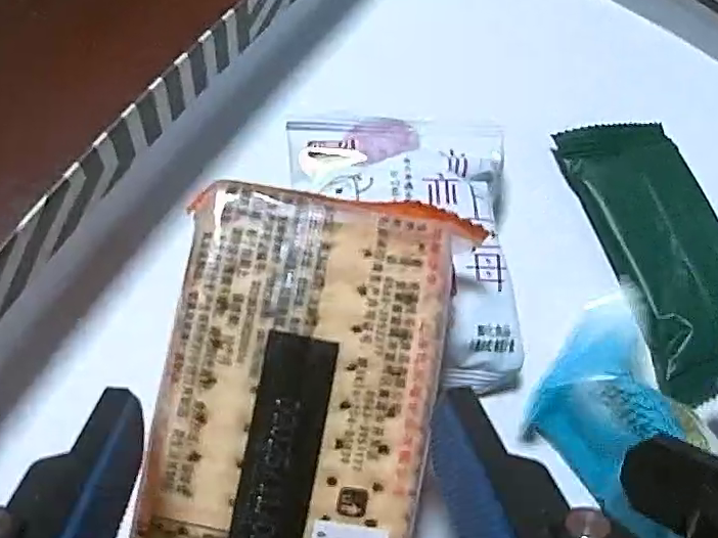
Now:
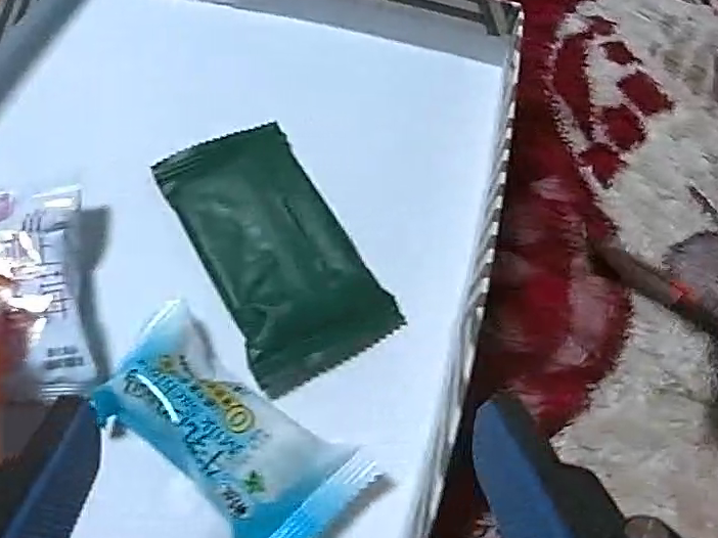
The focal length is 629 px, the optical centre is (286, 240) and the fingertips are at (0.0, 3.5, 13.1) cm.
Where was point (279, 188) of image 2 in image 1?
[681, 196]
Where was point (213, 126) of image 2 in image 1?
[590, 111]
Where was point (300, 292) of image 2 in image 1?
[712, 311]
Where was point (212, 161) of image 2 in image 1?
[611, 147]
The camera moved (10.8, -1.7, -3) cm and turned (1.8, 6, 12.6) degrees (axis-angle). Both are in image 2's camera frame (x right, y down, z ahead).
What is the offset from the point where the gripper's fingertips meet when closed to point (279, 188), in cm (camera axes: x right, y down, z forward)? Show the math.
Match in image 1: (681, 196)
Lens distortion: too large to triangulate
Depth ~ 22.2 cm
Right of the camera = (x - centre x) * depth / focal length = (279 - 286) * 22.2 / 629 = -0.2 cm
Down from the camera = (y - centre y) * depth / focal length = (188 - 240) * 22.2 / 629 = -1.8 cm
From the fingertips = (right, down, depth) - fingertips = (-0.2, -1.8, 22.2) - (0.0, 3.5, 13.1) = (-0.2, -5.3, 9.1) cm
Would closing now pinch that exact spot? no
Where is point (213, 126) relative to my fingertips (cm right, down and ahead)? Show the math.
Match in image 1: (590, 111)
Lens distortion: too large to triangulate
Depth ~ 24.9 cm
Right of the camera = (x - centre x) * depth / focal length = (213 - 286) * 24.9 / 629 = -2.9 cm
Down from the camera = (y - centre y) * depth / focal length = (126 - 240) * 24.9 / 629 = -4.5 cm
From the fingertips = (right, down, depth) - fingertips = (-2.9, -4.5, 24.9) - (0.0, 3.5, 13.1) = (-2.9, -8.0, 11.8) cm
Would closing now pinch that exact spot? no
